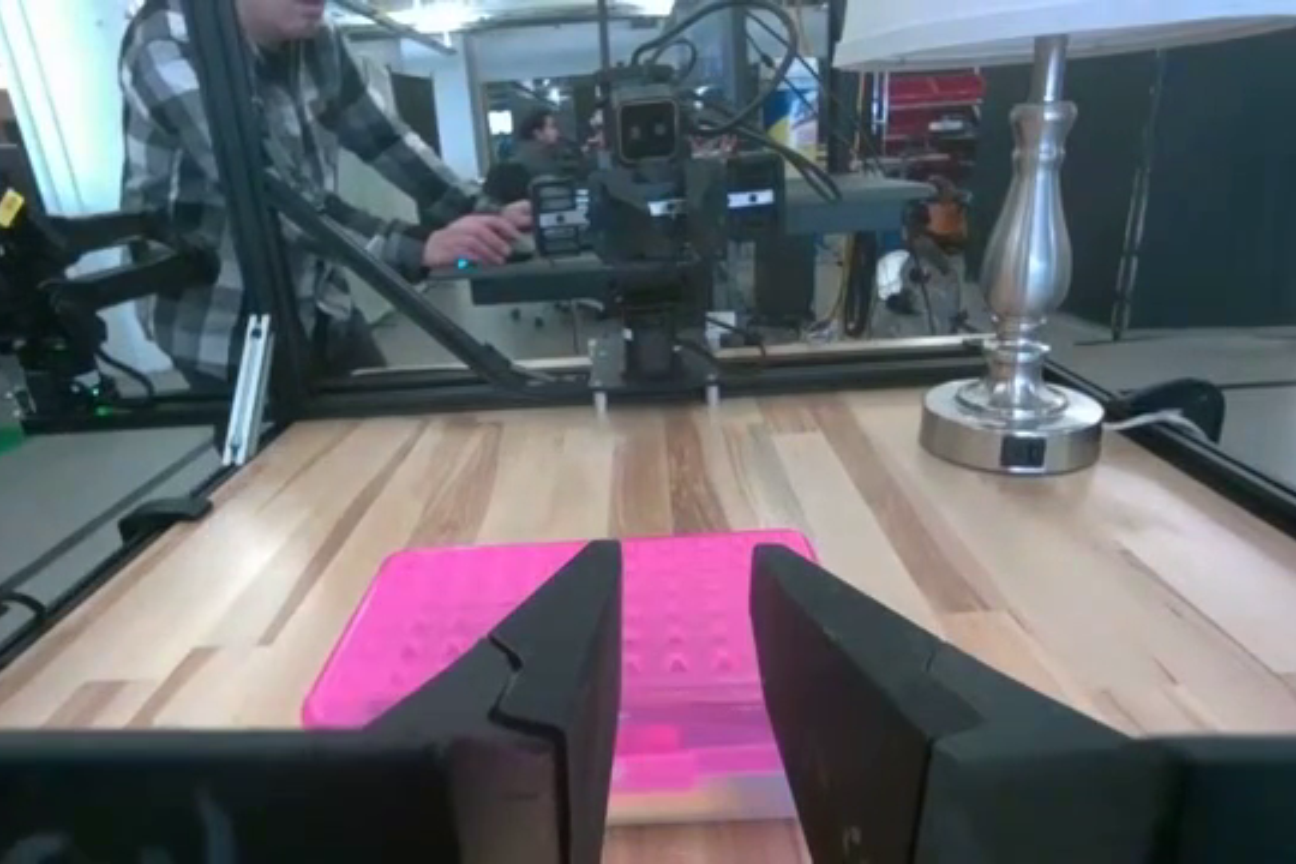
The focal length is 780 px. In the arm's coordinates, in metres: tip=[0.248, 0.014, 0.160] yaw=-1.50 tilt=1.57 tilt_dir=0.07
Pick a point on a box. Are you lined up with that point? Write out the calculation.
Box: at (680, 630)
Going straight down, the gripper lands: below the image
Error right in the image ≈ 0.011 m
Error up in the image ≈ 0.162 m
Image right, in the arm's axes = (cos(yaw), sin(yaw)) = (cos(-1.50), sin(-1.50)) = (0.071, -0.997)
Image up, in the arm's axes = (-sin(yaw), cos(yaw)) = (0.997, 0.071)
Move = error right × image right + error up × image up = 0.011 × (0.071, -0.997) + 0.162 × (0.997, 0.071) = (0.162, 0.001) m
Target = tip + move = (0.248, 0.014) + (0.162, 0.001) = (0.410, 0.015) m
Distance to move = √(0.162² + 0.001²) = 0.162 m
Lined up (within 0.02 m)? 0.162 ≥ 0.02, so no
